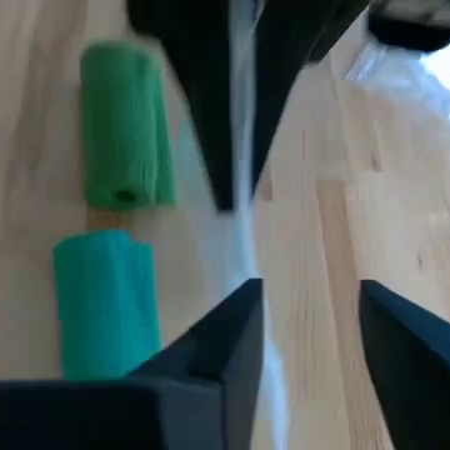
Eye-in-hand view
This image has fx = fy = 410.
[request] Which way, right or left, must a person slide the green roll seen at 123,105 in this image to put it in line with the gripper?
[reply] right
[request] Ignoring horizontal offset, is the green roll seen at 123,105 down or up from the teal-green bandage roll seen at 103,263 in the frame?
[reply] up
[request] right or left: to end up in the horizontal centre of the frame, which way does the teal-green bandage roll seen at 103,263 move?
[reply] right
